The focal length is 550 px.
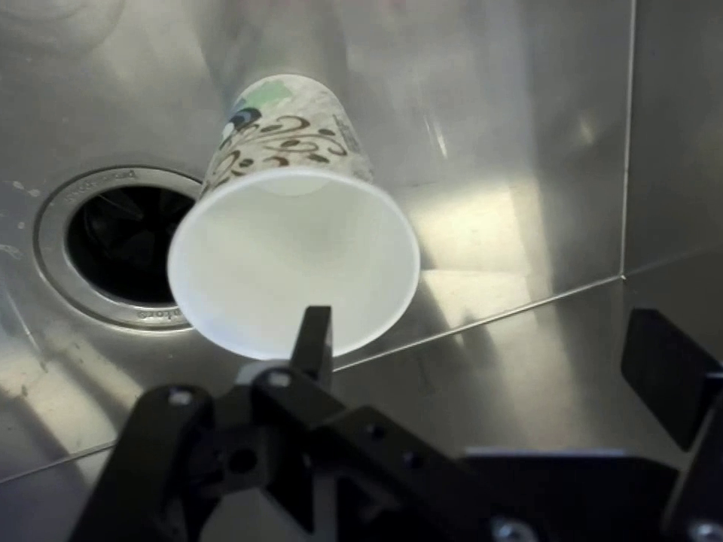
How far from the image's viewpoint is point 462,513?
72 mm

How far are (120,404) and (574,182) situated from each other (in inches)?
13.29

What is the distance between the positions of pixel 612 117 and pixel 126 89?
25.1 centimetres

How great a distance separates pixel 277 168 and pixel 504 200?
0.19 metres

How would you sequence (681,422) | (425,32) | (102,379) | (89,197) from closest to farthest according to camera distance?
(681,422) → (425,32) → (89,197) → (102,379)

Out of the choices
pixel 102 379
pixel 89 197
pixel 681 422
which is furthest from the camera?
pixel 102 379

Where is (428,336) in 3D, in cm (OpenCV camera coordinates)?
(4.8, 4.7, 39.5)

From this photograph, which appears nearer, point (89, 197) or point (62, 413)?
point (89, 197)

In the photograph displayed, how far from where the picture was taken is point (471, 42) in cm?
26.7

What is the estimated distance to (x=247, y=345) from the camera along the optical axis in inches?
8.33

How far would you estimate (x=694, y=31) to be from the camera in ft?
0.76

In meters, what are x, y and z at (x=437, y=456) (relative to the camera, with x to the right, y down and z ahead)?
(0.012, 0.029, 0.087)

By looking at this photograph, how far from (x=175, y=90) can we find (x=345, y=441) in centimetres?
22.1

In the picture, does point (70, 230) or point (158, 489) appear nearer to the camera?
point (158, 489)

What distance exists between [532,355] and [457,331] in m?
0.05

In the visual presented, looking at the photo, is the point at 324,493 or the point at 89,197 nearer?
the point at 324,493

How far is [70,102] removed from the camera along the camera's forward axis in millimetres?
256

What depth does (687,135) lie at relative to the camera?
261mm

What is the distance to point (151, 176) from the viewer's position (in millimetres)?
286

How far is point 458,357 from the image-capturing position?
0.38 meters

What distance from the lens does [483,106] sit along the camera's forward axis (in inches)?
11.36

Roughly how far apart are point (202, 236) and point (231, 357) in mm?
194

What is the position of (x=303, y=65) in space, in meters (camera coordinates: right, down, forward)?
(-0.027, -0.097, 0.262)
